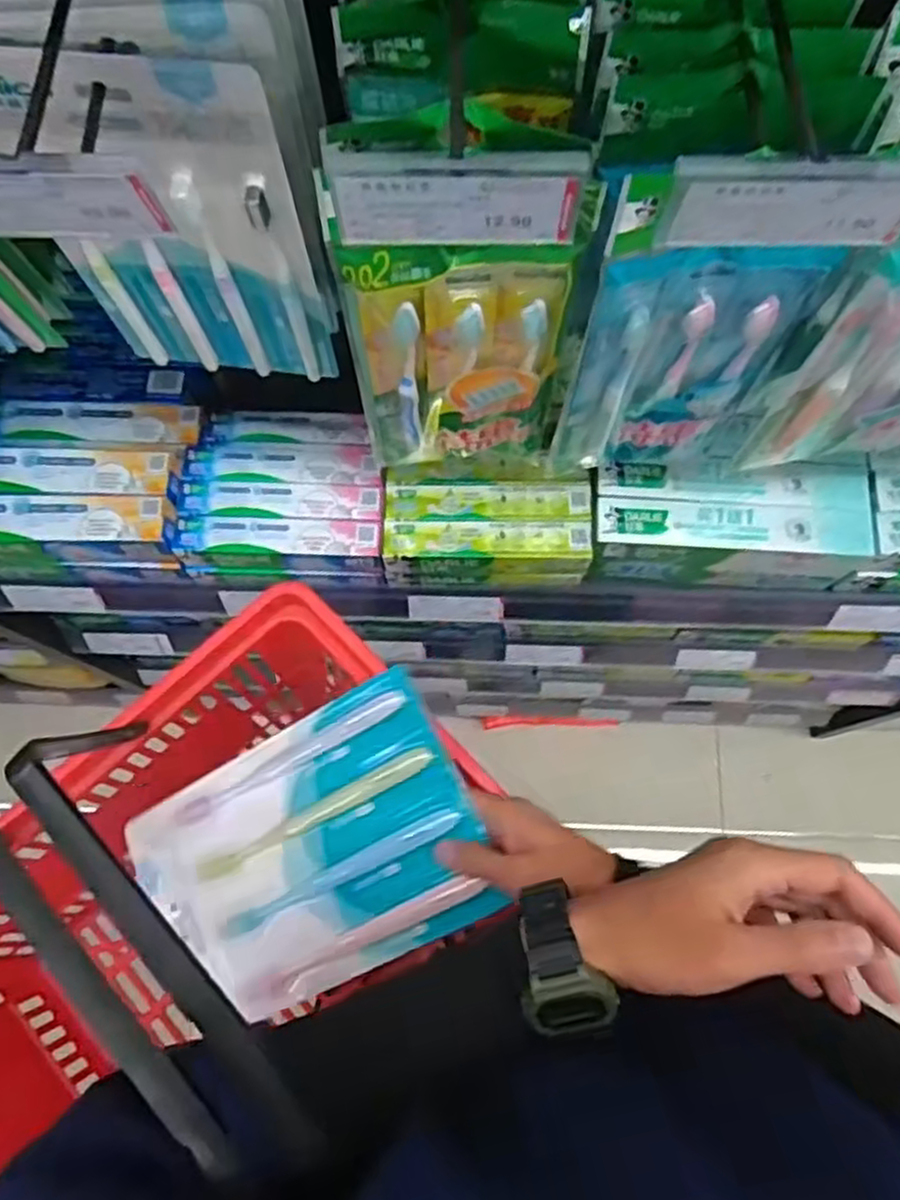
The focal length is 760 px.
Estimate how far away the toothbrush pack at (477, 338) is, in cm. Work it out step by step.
Endpoints: (317, 172), (541, 450)
Physical size ≈ 23.0 cm
Apparent size = √((541 - 317)² + (450 - 172)²) = 357 px
Distance from the camera = focal length · physical size / apparent size = 760 · 23.0 / 357 = 49.0 cm
